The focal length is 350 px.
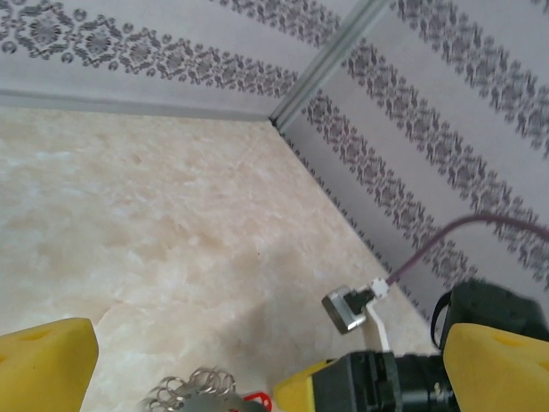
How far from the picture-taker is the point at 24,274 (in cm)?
28.0

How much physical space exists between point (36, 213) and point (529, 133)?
2.308 feet

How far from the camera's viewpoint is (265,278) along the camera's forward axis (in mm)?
450

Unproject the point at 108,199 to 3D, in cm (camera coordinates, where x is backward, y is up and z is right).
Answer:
(-37.7, 0.7, -18.1)

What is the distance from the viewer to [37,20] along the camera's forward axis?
1.204 feet

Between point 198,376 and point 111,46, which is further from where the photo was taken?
point 111,46

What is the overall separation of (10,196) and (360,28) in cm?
67.2

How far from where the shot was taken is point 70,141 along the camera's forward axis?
397 mm

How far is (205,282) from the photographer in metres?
0.39

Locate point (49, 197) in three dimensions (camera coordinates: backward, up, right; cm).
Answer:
(-33.6, 0.8, -22.0)

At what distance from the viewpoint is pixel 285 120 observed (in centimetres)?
82.9

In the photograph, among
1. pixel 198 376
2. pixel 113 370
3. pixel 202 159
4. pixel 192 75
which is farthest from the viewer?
pixel 192 75

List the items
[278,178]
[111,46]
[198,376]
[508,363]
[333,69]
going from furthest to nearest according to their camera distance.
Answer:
[333,69] → [278,178] → [111,46] → [198,376] → [508,363]

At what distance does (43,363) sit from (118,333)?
25.1 centimetres

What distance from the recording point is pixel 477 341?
8.2cm

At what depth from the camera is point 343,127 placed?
2.515 ft

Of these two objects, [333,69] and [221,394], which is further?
[333,69]

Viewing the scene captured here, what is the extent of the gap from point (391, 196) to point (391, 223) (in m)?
0.06

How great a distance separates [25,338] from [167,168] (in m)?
0.41

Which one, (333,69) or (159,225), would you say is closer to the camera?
(159,225)

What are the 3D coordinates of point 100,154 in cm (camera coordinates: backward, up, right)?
(-41.2, 6.1, -20.6)

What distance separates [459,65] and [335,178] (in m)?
0.32

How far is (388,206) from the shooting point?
733mm
